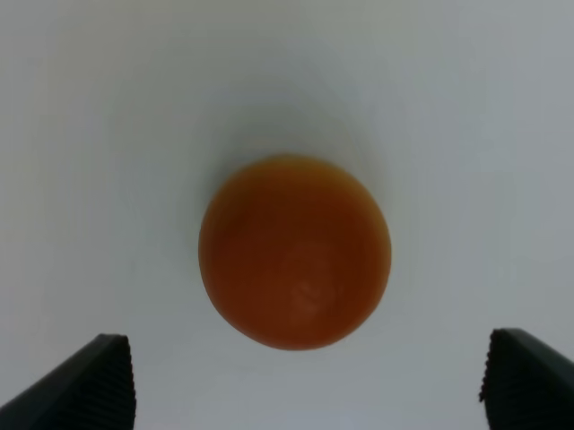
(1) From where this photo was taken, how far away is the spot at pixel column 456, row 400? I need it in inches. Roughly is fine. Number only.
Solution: 9
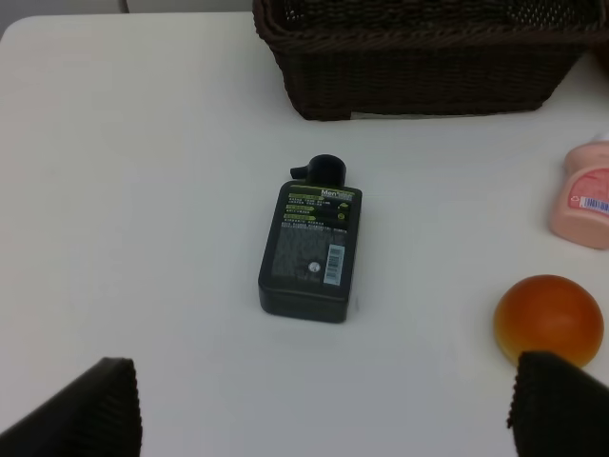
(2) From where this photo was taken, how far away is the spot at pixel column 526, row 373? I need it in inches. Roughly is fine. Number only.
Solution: 5
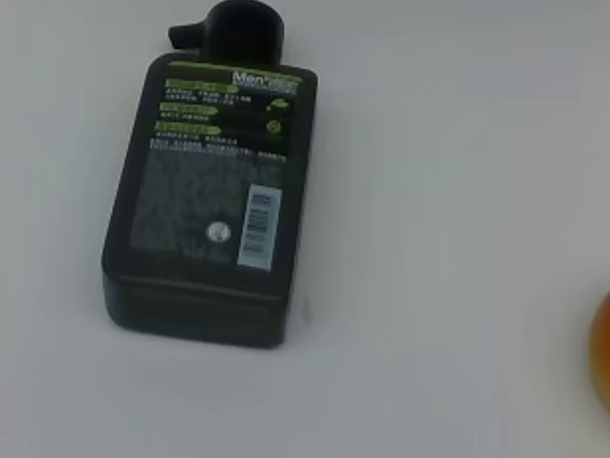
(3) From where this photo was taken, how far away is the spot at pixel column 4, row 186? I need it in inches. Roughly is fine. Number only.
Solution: 17
